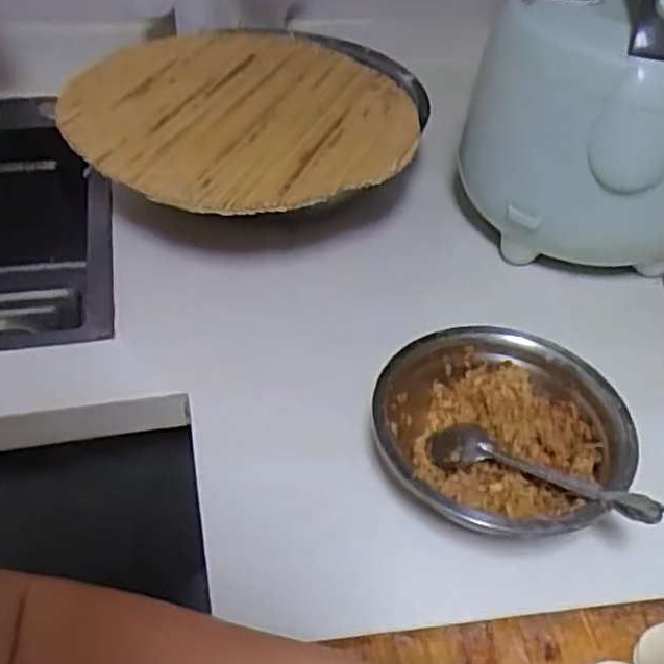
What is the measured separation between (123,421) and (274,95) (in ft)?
1.219

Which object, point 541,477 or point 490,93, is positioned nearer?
point 541,477

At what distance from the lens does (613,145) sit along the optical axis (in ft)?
1.959

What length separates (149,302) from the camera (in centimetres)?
65.3

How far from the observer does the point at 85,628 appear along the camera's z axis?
376 millimetres

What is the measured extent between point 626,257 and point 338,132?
290 millimetres

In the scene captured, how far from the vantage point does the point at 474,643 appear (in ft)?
1.366

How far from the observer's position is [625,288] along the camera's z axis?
0.695 meters

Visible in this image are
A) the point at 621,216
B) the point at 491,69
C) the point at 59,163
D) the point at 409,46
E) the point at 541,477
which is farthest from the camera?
the point at 409,46

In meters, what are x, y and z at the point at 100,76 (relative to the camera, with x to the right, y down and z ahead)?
(-0.234, -0.258, 0.753)

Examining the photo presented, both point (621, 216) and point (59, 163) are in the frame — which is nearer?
point (621, 216)

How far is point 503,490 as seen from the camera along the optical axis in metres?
0.498

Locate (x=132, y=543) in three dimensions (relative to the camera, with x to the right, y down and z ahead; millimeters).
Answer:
(-178, 189, 661)

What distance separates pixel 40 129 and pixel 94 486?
0.438 metres

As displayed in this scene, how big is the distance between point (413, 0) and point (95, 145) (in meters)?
0.581

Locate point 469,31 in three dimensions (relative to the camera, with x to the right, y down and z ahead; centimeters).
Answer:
(19.8, -43.2, 105.7)

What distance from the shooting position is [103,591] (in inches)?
15.77

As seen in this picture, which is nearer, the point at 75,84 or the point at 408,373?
the point at 408,373

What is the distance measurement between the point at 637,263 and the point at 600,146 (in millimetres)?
127

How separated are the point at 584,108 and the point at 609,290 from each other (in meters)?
0.172

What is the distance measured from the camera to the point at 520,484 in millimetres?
497

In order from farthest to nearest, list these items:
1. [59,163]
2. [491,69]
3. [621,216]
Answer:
[59,163], [491,69], [621,216]

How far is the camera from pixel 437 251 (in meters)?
0.723
